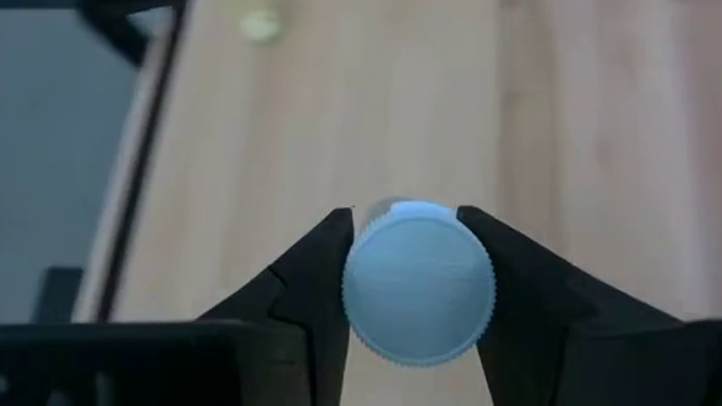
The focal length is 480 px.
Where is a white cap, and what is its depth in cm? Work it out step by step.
Location: (418, 275)
Endpoints: (367, 225), (466, 348)
Span in pixels = √((466 - 367)² + (348 - 225)²) = 158 px
True span ≈ 2.6 cm
Distance from the camera = focal length × true span / span in pixels = 480 × 2.6 / 158 = 7.9 cm
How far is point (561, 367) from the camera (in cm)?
6.0
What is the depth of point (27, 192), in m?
1.32
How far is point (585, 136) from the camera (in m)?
0.28
